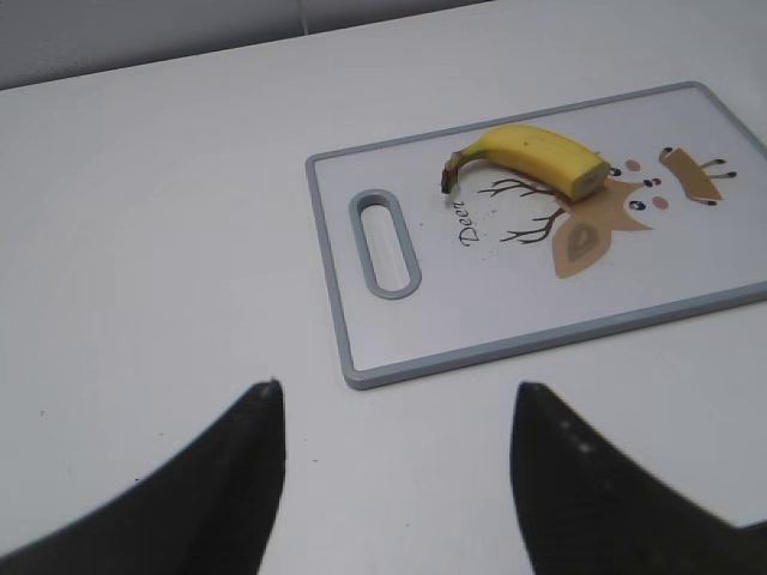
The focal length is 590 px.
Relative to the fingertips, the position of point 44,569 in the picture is lower.
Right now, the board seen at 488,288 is 297 mm from the gripper tips.
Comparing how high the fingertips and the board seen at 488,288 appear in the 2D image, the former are lower.
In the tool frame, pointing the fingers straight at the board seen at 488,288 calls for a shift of 67 mm right and 84 mm down.
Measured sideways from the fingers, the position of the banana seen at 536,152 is 111 mm right.
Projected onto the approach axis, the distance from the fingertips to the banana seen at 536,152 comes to 354 mm.
